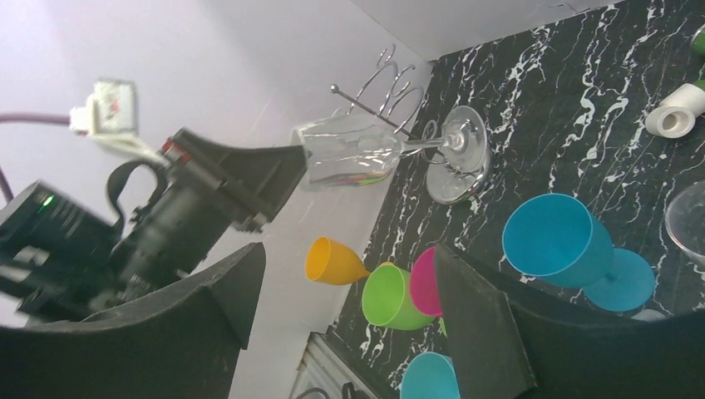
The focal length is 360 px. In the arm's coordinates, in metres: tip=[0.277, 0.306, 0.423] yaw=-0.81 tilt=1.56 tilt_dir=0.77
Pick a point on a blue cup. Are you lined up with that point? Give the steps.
Blue cup: pixel (556, 240)
Going straight down, the gripper lands at: (678, 384)
Gap right in the picture: about -0.015 m
Gap up in the picture: about 0.130 m
Picture right, in the arm's axes = (cos(yaw), sin(yaw)) = (cos(-0.81), sin(-0.81)) = (0.689, -0.724)
Picture up, in the arm's axes = (-sin(yaw), cos(yaw)) = (0.724, 0.689)
Move = gap right * picture right + gap up * picture up = -0.015 * (0.689, -0.724) + 0.130 * (0.724, 0.689) = (0.084, 0.100) m
Target = tip + move = (0.277, 0.306) + (0.084, 0.100) = (0.361, 0.406) m
Length of the move = sqrt(0.084^2 + 0.100^2) = 0.131 m
Lined up (within 0.02 m)? 0.131 >= 0.02, so no
